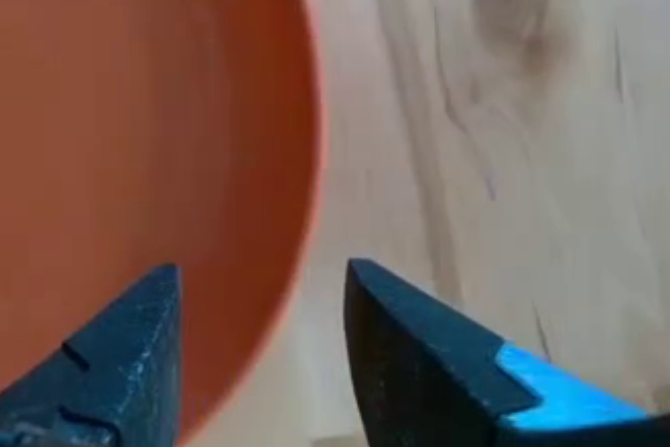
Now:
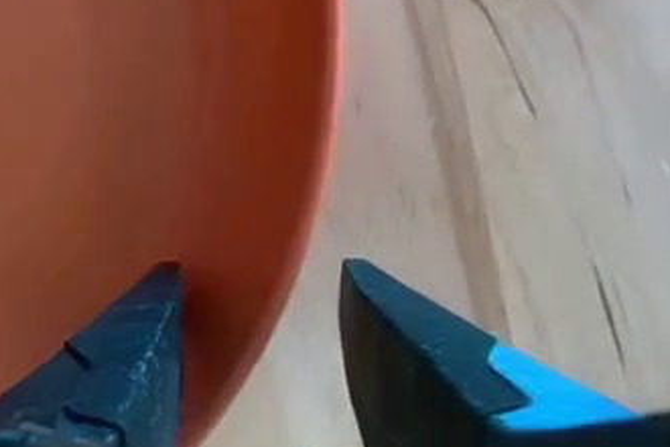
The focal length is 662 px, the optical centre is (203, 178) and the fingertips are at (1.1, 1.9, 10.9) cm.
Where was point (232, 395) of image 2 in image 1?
[243, 379]
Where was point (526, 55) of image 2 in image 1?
[489, 156]
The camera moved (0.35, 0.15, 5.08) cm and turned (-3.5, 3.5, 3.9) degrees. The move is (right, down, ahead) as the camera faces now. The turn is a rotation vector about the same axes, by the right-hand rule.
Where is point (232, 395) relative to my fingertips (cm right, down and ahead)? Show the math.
In image 1: (243, 379)
Lens distortion: small
Without the rotation = (243, 379) rotated by (3.5, -3.5, -3.9) degrees = (214, 333)
Parallax in y = 333 - 395 = -62 px
Pixels from centre = 333 - 178 = 155 px
Depth = (focal length × move down - pixels from centre × move ahead) / parallax = (662 × 0.15 - 155 × 5.08) / (-62) = (99.3 - 787.4) / (-62) = -688.1 / (-62) = 11.1 cm
Right of the camera = (x - centre x) × depth / focal length = (232 - 203) × 11.1 / 662 = 0.5 cm
Down from the camera = (y - centre y) × depth / focal length = (395 - 178) × 11.1 / 662 = 3.6 cm
Offset = (right, down, depth) - fingertips = (0.5, 3.6, 11.1) - (1.1, 1.9, 10.9) = (-0.6, 1.7, 0.2) cm
If I closed now, would that point be between the fingertips? maybe
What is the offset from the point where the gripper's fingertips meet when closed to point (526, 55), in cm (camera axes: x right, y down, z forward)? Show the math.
In image 1: (489, 156)
Lens distortion: small
Without the rotation = (489, 156) rotated by (3.5, -3.5, -3.9) degrees = (440, 99)
Parallax in x = 440 - 526 = -86 px
Pixels from centre = 440 - 203 = 237 px
Depth = (focal length × move right - pixels from centre × move ahead) / parallax = (662 × 0.35 - 237 × 5.08) / (-86) = (231.7 - 1203.96) / (-86) = -972.26 / (-86) = 11.3 cm
Right of the camera = (x - centre x) × depth / focal length = (526 - 203) × 11.3 / 662 = 5.5 cm
Down from the camera = (y - centre y) × depth / focal length = (55 - 178) × 11.3 / 662 = -2.1 cm
Offset = (right, down, depth) - fingertips = (5.5, -2.1, 11.3) - (1.1, 1.9, 10.9) = (4.4, -4.0, 0.4) cm
If I closed now, would that point be between the fingertips? no
